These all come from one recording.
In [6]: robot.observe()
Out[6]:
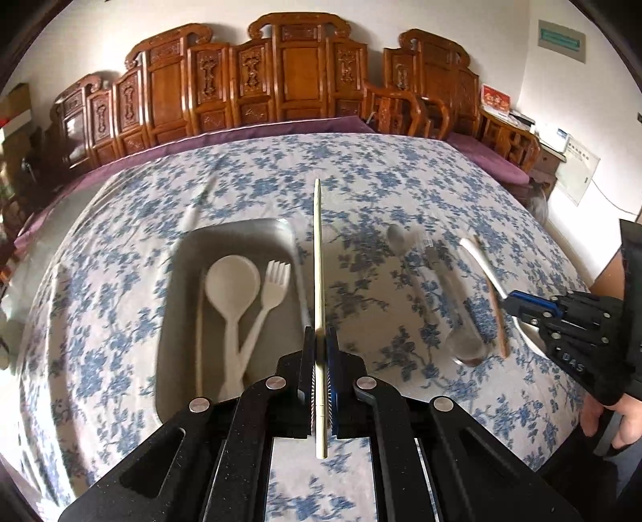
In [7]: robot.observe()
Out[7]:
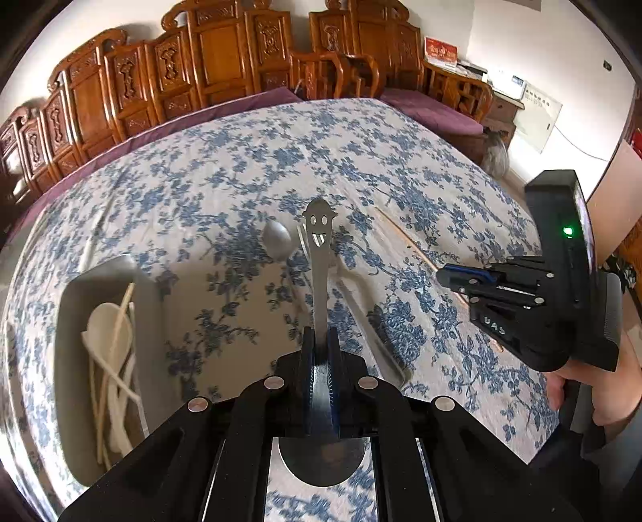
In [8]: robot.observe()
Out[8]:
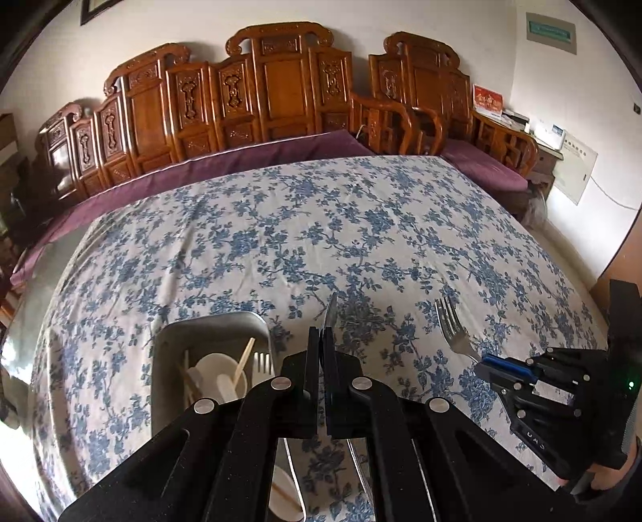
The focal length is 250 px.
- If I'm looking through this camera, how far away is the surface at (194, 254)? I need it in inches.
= 14.2
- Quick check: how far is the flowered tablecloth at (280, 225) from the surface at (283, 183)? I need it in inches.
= 6.0
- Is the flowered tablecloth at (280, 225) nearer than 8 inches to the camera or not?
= No
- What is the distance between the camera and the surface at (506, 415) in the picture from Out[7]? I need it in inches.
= 6.0
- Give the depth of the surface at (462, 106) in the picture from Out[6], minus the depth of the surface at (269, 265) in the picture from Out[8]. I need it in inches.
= 29.7
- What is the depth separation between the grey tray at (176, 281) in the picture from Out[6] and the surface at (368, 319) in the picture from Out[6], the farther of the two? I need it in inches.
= 1.4
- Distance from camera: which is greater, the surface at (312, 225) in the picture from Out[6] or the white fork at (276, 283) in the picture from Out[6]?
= surface at (312, 225) in the picture from Out[6]
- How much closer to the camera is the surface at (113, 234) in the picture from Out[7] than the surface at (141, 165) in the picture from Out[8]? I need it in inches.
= 26.6
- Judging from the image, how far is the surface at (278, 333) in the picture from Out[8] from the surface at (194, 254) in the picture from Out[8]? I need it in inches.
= 8.1
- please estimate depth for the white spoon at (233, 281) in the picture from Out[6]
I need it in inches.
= 9.1
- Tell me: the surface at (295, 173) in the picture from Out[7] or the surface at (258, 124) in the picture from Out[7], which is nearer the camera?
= surface at (295, 173) in the picture from Out[7]
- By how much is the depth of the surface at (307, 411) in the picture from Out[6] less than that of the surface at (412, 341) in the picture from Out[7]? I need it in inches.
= 5.1
